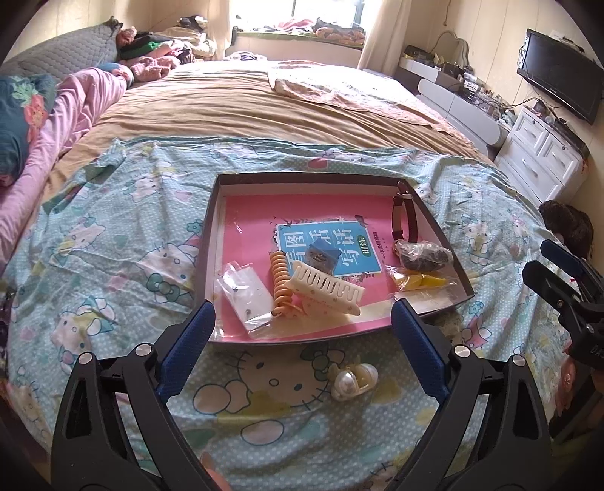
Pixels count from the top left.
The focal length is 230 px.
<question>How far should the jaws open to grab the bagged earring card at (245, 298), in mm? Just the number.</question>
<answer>39</answer>
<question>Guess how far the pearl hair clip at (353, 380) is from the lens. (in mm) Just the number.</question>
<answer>156</answer>
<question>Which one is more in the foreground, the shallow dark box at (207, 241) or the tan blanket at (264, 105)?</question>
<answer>shallow dark box</answer>
